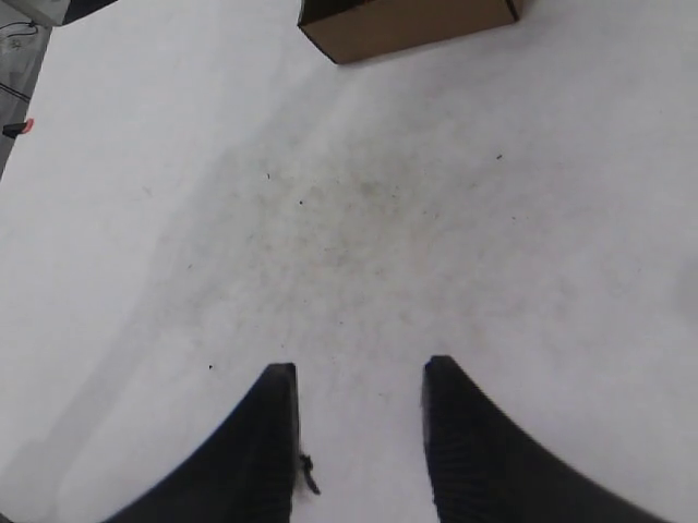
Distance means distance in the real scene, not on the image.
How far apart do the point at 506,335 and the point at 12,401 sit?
0.452m

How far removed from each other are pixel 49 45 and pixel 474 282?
0.683m

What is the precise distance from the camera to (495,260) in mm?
299

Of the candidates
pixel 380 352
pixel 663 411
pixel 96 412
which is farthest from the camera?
pixel 96 412

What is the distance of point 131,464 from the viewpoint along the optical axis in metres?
0.390

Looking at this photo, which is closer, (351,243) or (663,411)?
(663,411)

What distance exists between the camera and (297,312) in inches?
14.15

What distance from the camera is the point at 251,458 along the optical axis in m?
0.081

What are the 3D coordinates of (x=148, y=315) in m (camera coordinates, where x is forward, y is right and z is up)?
(0.435, -0.164, -0.062)

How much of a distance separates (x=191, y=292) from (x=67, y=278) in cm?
17.3

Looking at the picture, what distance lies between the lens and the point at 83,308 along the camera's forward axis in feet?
1.582

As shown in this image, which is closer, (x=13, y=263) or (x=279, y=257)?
(x=279, y=257)

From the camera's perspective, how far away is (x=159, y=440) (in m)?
0.384

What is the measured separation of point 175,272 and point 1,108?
1.647m

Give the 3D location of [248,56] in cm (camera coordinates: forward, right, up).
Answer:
(48.1, -9.3, 16.3)

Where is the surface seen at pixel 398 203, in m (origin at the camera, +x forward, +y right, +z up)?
(0.346, 0.030, 0.023)

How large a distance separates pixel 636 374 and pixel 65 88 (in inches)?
26.05

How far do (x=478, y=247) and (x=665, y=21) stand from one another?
0.158m

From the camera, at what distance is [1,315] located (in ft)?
1.803

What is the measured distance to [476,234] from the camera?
0.310 metres

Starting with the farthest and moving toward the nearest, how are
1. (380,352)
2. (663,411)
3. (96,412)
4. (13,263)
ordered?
(13,263) → (96,412) → (380,352) → (663,411)

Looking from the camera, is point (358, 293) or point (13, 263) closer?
point (358, 293)

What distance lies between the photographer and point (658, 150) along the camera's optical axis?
27.3 cm
